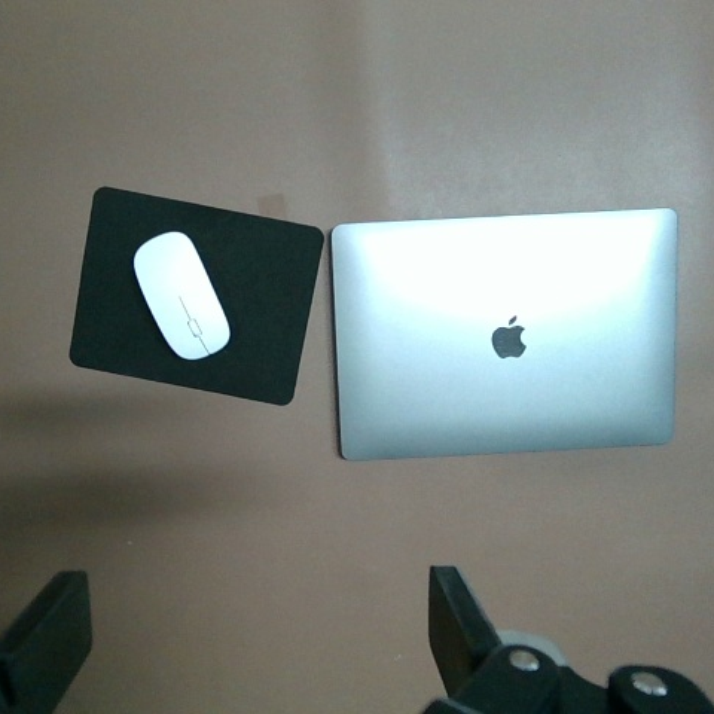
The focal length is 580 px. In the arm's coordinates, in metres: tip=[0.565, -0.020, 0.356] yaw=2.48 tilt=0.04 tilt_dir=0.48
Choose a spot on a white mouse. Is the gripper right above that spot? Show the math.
White mouse: at (177, 289)
Going straight down, the gripper lands at: (295, 382)
Gap right in the image ≈ -0.098 m
Gap up in the image ≈ 0.086 m
Image right, in the arm's axes = (cos(yaw), sin(yaw)) = (cos(2.48), sin(2.48)) = (-0.789, 0.614)
Image up, in the arm's axes = (-sin(yaw), cos(yaw)) = (-0.614, -0.789)
Move = gap right × image right + gap up × image up = -0.098 × (-0.789, 0.614) + 0.086 × (-0.614, -0.789) = (0.025, -0.128) m
Goal = tip + move = (0.565, -0.020) + (0.025, -0.128) = (0.590, -0.148) m
Distance to move = √(0.025² + (-0.128)²) = 0.130 m
Lined up (within 0.02 m)? 0.130 ≥ 0.02, so no
